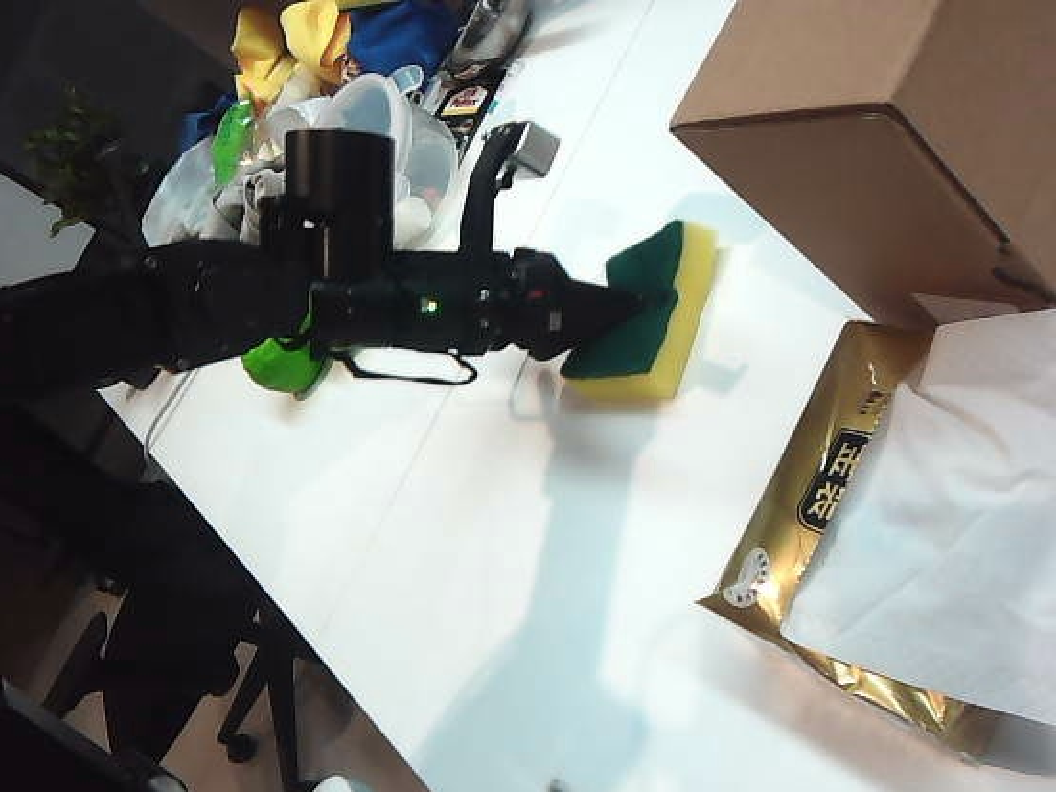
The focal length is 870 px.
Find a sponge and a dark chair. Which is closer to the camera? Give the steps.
Sponge: at (673, 326), depth: about 49.1 cm
Dark chair: at (119, 635), depth: about 178.6 cm
Depths: 49.1 < 178.6
Closer to the camera: sponge
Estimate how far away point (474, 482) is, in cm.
60.9
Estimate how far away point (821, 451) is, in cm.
33.3
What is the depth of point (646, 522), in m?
0.471
